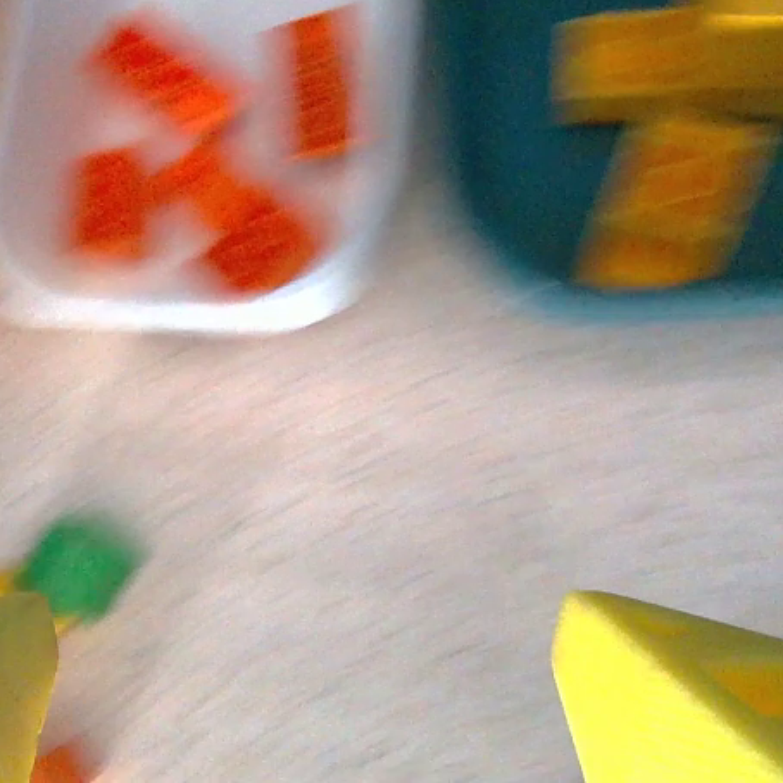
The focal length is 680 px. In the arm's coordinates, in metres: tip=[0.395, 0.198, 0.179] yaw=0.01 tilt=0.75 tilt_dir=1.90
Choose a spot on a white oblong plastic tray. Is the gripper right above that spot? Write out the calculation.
White oblong plastic tray: pixel (23, 111)
Spot straight below the gripper: (427, 573)
Error right in the image ~ -0.152 m
Error up in the image ~ 0.189 m
Image right, in the arm's axes = (cos(yaw), sin(yaw)) = (cos(0.01), sin(0.01)) = (1.000, 0.010)
Image up, in the arm's axes = (-sin(yaw), cos(yaw)) = (-0.010, 1.000)
Move = error right * image right + error up * image up = -0.152 * (1.000, 0.010) + 0.189 * (-0.010, 1.000) = (-0.154, 0.187) m
New position = tip + move = (0.395, 0.198) + (-0.154, 0.187) = (0.241, 0.385) m
Distance to move = sqrt((-0.154)**2 + 0.187**2) = 0.242 m
Lined up (within 0.02 m)? 0.242 >= 0.02, so no
